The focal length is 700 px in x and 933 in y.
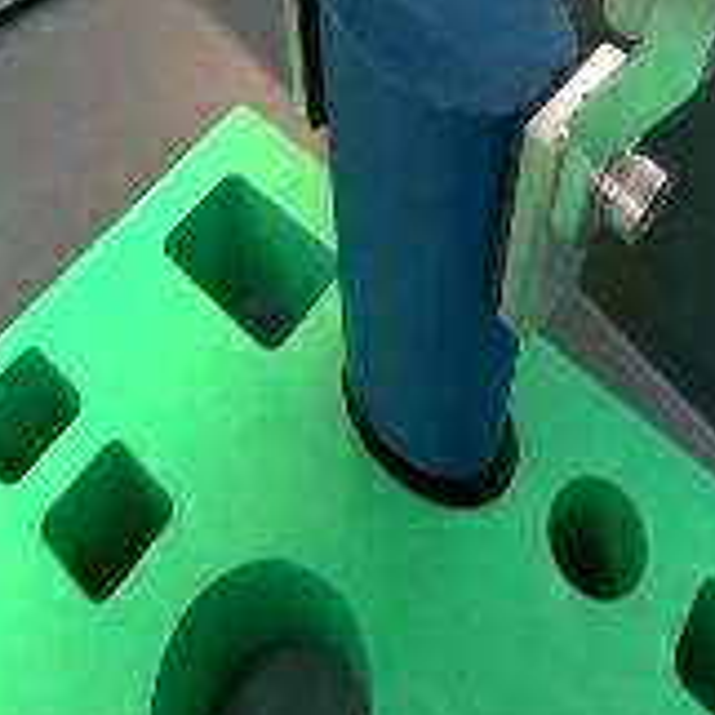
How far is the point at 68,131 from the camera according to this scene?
324mm

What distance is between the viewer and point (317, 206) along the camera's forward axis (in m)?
0.235

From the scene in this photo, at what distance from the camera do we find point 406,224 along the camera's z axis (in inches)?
5.34

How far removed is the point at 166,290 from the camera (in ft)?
0.727

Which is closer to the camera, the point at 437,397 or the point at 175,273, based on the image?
the point at 437,397

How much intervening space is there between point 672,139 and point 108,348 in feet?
0.633

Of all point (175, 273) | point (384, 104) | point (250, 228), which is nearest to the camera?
point (384, 104)

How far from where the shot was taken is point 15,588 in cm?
18.3

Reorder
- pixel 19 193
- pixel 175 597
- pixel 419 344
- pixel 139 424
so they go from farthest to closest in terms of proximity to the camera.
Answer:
pixel 19 193 > pixel 139 424 > pixel 175 597 > pixel 419 344

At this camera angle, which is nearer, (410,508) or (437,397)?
(437,397)

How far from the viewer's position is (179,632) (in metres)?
0.181

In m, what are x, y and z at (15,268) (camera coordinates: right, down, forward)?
(-0.140, -0.028, 0.290)

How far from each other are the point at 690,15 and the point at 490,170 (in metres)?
0.043

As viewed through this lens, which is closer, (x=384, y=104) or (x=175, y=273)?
(x=384, y=104)

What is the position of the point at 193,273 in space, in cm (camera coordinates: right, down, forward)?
(-5.8, -2.3, 24.9)

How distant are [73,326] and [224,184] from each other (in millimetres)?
62

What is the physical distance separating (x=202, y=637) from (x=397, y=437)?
0.068 metres

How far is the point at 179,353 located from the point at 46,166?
5.83 inches

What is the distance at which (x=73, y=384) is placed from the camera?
20.9cm

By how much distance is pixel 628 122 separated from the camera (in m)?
0.103

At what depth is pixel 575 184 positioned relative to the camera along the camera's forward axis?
0.377 feet

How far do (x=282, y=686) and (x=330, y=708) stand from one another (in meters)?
0.016

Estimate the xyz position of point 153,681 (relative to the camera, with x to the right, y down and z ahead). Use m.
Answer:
(-0.049, 0.059, 0.172)
